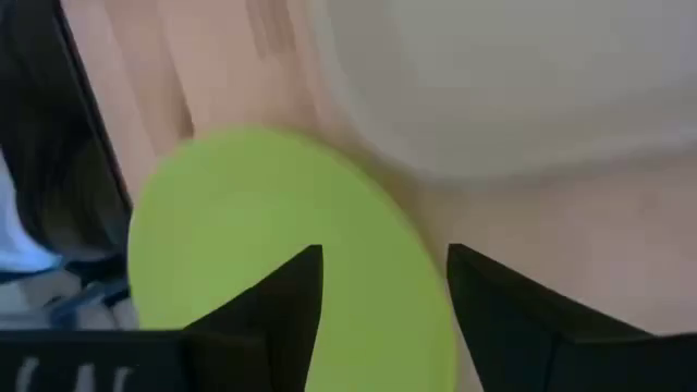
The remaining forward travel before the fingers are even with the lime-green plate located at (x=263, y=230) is 8 cm.
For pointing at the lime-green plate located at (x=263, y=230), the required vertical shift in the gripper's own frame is down.
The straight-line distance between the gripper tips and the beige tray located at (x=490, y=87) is 8 cm.
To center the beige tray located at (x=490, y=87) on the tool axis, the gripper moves 4 cm to the right and 5 cm up.
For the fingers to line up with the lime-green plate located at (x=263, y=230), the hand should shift 6 cm to the left.
